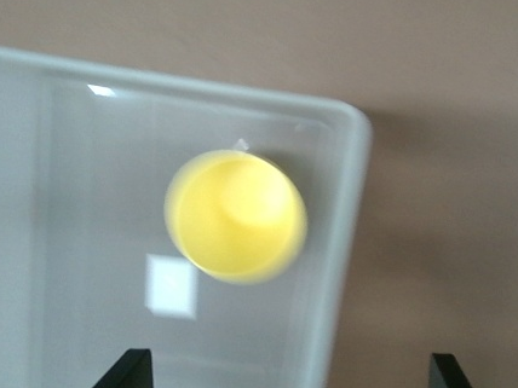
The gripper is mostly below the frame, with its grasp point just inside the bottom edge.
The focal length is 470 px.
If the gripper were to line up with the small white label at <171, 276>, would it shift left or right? Left, that's it.
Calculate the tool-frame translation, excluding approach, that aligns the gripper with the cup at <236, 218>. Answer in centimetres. It's 6 centimetres to the left and 3 centimetres up in the gripper's frame.
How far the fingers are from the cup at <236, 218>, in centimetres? That's about 21 centimetres.
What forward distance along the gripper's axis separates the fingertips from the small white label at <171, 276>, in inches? Roughly 8 inches.
